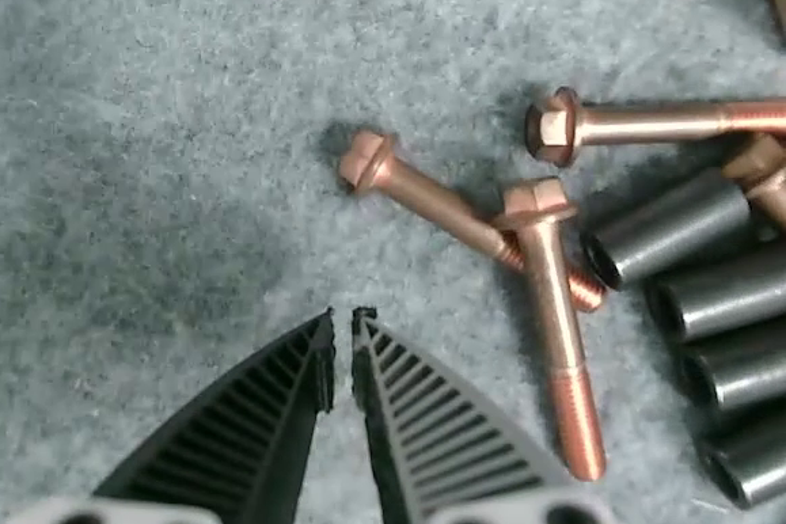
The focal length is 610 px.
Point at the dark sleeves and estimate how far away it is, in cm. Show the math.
Position in the image: (672, 227)
Endpoints: (651, 201), (682, 258)
Size in the image = sqrt((682 - 651)^2 + (258 - 201)^2) = 65 px
Real size ≈ 1.5 cm
Depth = focal length * real size / size in the image = 610 * 1.5 / 65 = 14.1 cm
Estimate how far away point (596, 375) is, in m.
0.150
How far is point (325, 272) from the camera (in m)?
0.156
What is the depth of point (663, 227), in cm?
14.0
